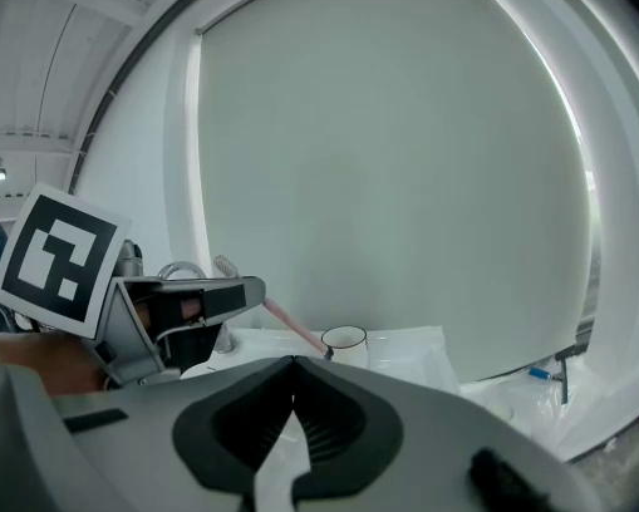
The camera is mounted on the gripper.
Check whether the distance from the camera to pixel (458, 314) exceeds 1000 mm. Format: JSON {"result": false}
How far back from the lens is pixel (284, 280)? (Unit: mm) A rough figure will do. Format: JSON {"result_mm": 629}
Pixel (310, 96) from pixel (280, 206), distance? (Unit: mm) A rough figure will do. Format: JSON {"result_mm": 406}
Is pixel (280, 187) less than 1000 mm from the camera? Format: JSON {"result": true}
